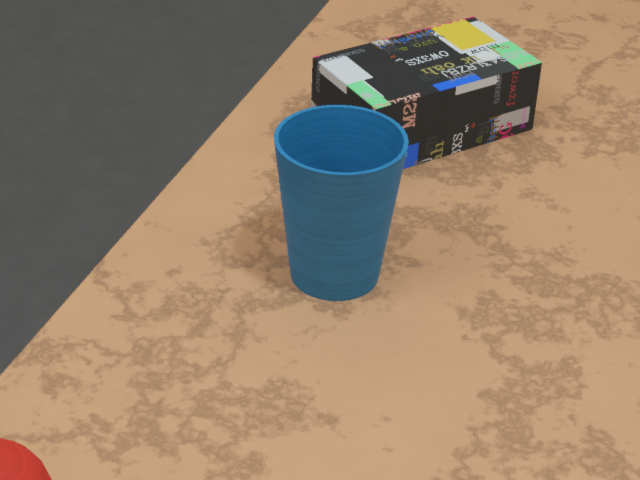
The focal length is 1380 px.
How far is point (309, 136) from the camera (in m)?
0.947
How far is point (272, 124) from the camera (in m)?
1.141
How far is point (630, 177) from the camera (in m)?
1.092
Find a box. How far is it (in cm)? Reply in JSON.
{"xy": [436, 86], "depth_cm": 107.0}
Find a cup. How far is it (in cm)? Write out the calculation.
Position in the image: (338, 204)
Endpoints: (341, 105), (341, 300)
Apparent size = 300 - 105 = 195 px
Real size ≈ 13.4 cm
Depth = focal length · real size / apparent size = 1380 · 13.4 / 195 = 94.8 cm
